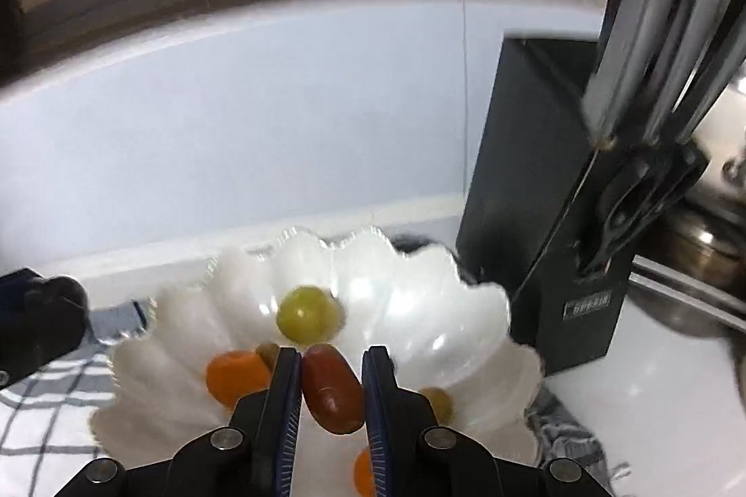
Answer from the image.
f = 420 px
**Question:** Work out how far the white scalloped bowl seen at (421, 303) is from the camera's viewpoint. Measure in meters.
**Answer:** Roughly 0.315 meters.

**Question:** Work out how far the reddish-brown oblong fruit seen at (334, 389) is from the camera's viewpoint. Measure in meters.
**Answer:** Roughly 0.114 meters.

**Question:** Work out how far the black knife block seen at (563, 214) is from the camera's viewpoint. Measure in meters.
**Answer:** Roughly 0.198 meters.

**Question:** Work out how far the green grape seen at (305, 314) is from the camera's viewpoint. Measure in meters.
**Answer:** Roughly 0.313 meters.

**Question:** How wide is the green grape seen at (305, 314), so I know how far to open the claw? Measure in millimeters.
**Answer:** Roughly 50 millimeters.

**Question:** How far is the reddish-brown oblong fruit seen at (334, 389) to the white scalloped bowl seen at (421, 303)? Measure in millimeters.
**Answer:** Roughly 212 millimeters.

